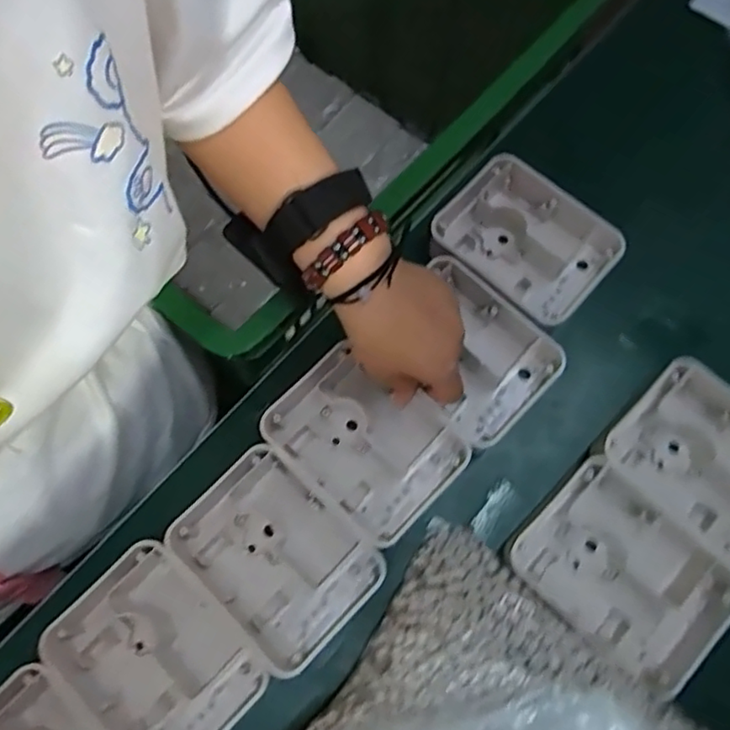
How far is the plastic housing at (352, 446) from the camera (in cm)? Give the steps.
Edge pixels: (301, 378), (434, 500)
Real size: about 13.3 cm
Size in pixels = sqrt((434 - 301)^2 + (500 - 378)^2) = 180 px
Focal length: about 610 px
Depth = focal length * real size / size in pixels = 610 * 13.3 / 180 = 45.1 cm
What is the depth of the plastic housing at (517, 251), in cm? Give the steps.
Edge pixels: (463, 188), (594, 288)
Real size: about 13.5 cm
Size in pixels = sqrt((594 - 463)^2 + (288 - 188)^2) = 165 px
Depth = focal length * real size / size in pixels = 610 * 13.5 / 165 = 49.9 cm
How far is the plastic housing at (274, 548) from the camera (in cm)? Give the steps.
Edge pixels: (202, 494), (339, 630)
Real size: about 13.6 cm
Size in pixels = sqrt((339 - 202)^2 + (630 - 494)^2) = 193 px
Depth = focal length * real size / size in pixels = 610 * 13.6 / 193 = 43.0 cm
